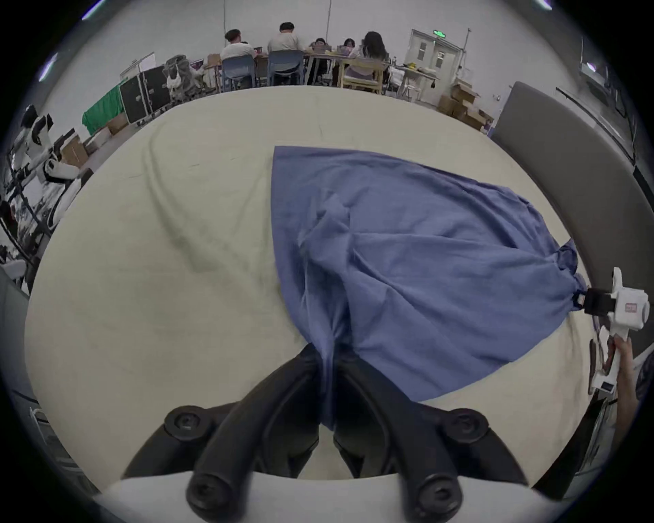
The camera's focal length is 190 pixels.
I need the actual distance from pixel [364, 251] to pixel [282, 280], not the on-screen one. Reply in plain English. Roughly 0.086 meters.
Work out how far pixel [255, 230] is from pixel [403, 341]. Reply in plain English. It's about 0.183 meters.
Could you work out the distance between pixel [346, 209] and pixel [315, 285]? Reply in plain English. About 0.101 meters apart.
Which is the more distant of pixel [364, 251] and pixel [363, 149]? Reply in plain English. It's pixel [363, 149].
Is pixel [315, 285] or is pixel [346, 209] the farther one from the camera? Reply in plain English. Pixel [346, 209] is the more distant one.
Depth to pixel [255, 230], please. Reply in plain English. Roughly 0.200 meters.
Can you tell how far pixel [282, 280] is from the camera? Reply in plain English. Approximately 0.173 meters.
